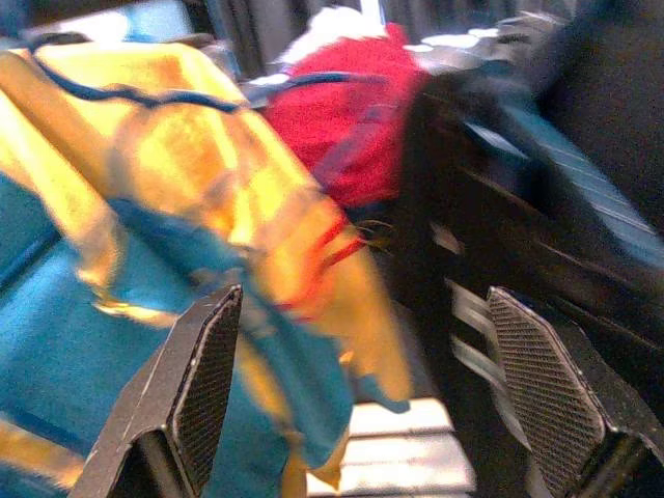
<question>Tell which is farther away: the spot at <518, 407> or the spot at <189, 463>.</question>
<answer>spot at <518, 407></answer>
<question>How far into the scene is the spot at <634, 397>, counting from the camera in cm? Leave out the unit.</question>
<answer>7.3</answer>
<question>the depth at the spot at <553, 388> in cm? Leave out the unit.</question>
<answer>8.3</answer>
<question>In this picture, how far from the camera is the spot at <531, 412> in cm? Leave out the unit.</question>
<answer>9.1</answer>
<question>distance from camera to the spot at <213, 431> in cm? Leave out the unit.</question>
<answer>8.8</answer>
